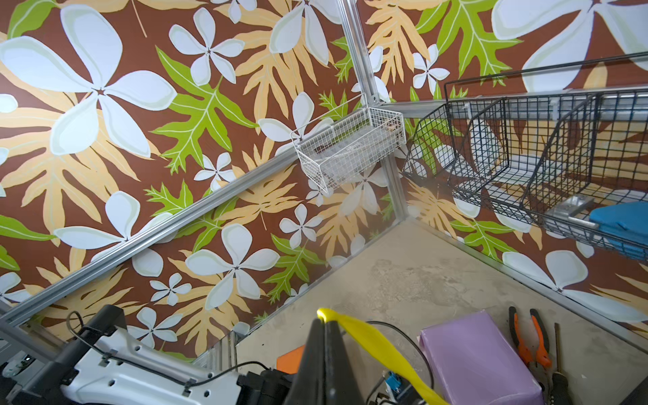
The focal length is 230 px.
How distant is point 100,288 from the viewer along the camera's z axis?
0.565m

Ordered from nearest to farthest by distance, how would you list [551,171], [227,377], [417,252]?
1. [227,377]
2. [551,171]
3. [417,252]

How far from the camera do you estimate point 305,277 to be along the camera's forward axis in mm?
824

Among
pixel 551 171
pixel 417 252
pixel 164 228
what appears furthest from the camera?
pixel 417 252

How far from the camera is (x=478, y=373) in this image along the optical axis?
0.371m

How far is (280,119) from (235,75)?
143mm

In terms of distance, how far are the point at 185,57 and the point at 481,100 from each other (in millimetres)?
614

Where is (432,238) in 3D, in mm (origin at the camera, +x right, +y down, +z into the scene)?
(355, 109, 734)

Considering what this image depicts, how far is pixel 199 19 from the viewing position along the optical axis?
49.6 centimetres

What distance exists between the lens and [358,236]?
0.873 meters

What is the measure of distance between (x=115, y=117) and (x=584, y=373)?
3.241 feet

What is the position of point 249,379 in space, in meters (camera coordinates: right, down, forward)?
(-0.095, 0.217, 0.297)

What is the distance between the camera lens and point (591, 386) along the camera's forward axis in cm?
36.5

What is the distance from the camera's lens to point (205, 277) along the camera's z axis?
26.32 inches

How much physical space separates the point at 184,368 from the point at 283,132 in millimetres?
523

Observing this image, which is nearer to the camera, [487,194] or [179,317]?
[487,194]

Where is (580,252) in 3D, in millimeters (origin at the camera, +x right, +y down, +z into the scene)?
(483, 88, 424)

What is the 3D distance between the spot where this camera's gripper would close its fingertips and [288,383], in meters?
0.296

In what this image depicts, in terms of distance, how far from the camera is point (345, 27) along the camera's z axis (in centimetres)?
62.4

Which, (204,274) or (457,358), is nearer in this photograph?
(457,358)

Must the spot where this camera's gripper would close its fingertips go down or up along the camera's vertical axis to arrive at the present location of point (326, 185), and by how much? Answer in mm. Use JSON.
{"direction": "up", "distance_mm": 88}

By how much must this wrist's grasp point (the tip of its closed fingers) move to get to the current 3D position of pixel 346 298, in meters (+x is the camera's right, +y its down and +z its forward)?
(0.072, 0.221, 0.590)

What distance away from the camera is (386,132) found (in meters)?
0.582

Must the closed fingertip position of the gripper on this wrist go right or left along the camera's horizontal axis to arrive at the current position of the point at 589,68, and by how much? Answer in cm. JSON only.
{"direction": "right", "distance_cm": 34.7}

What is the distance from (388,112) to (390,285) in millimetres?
454

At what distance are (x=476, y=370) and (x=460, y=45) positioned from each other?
20.85 inches
